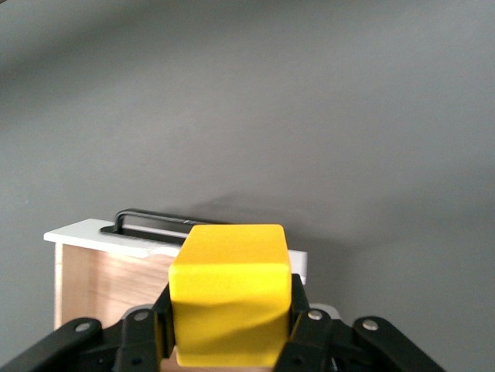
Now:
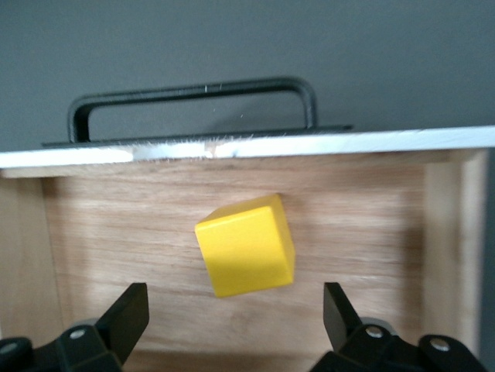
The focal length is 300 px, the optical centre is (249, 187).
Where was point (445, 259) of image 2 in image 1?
hidden
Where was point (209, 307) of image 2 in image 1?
hidden
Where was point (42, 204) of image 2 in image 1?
[89, 251]
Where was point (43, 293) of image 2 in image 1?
[82, 302]
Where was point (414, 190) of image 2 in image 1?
hidden
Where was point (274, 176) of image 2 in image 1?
hidden
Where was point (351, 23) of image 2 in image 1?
[290, 162]
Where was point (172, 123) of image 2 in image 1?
[172, 198]
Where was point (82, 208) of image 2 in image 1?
[112, 257]
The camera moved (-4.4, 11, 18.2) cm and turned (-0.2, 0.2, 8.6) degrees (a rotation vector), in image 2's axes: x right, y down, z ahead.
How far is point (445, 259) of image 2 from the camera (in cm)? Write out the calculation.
Same point in image 1: hidden, so can't triangulate
Depth ≈ 18.3 cm
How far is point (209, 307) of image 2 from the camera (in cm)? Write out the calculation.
Same point in image 1: hidden, so can't triangulate
Depth ≈ 24.3 cm
